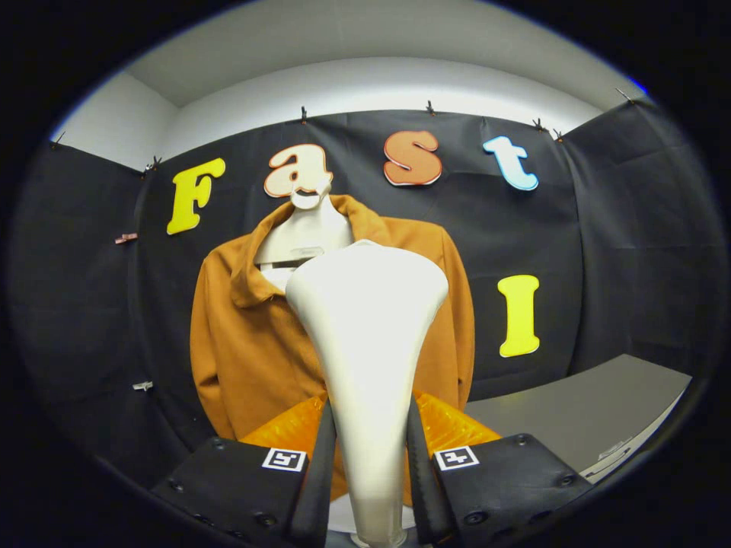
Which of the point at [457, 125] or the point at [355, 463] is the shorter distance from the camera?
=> the point at [355, 463]
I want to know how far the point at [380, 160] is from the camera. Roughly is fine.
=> 0.77 metres
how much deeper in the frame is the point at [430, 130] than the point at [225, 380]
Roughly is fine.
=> 0.49 metres
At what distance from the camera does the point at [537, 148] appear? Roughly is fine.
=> 0.76 metres
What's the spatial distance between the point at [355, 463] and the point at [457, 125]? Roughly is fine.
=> 1.11 metres
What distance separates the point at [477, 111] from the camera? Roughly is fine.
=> 0.82 metres
